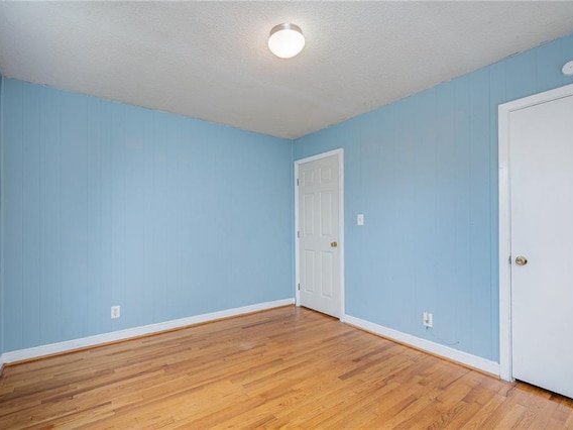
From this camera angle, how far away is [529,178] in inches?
88.6

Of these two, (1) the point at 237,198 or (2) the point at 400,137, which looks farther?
(1) the point at 237,198

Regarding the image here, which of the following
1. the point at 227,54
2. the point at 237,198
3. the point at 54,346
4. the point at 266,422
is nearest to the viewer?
the point at 266,422

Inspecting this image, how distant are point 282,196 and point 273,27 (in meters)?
2.62

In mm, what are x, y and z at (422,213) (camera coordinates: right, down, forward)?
(1287, -15, 2905)

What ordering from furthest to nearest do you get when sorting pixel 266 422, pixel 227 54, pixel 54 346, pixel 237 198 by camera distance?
pixel 237 198, pixel 54 346, pixel 227 54, pixel 266 422

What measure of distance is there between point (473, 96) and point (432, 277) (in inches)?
62.9

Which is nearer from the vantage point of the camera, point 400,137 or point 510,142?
point 510,142

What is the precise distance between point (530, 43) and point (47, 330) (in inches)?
177

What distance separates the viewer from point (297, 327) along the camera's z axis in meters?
3.43

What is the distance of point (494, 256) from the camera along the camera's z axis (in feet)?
7.92

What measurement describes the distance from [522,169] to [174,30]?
104 inches

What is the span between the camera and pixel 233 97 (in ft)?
9.78

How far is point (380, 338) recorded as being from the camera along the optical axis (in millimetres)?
3128

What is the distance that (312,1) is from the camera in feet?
5.61

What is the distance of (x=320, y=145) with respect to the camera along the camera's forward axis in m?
3.99

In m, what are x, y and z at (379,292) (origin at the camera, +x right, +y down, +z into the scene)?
(1.00, 0.83, 3.26)

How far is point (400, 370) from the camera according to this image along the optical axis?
245 centimetres

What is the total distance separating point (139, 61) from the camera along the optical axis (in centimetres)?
227

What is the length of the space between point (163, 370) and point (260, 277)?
1857 mm

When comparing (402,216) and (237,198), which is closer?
(402,216)

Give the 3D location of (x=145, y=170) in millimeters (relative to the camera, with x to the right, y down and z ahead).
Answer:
(-1524, -485, 3141)

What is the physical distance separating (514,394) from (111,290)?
11.4 feet
